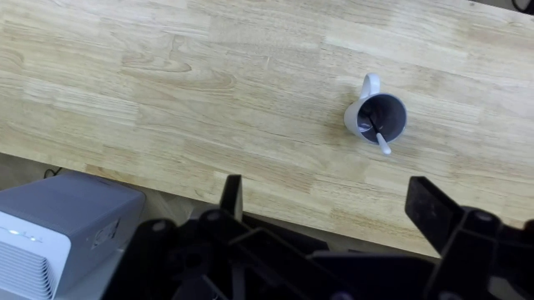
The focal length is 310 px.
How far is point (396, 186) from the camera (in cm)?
64.1
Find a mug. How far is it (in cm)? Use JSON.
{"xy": [379, 109], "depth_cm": 58.7}
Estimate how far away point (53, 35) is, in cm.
62.3
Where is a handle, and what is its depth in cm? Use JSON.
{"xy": [371, 81], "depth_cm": 51.3}
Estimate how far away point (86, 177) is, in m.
1.309
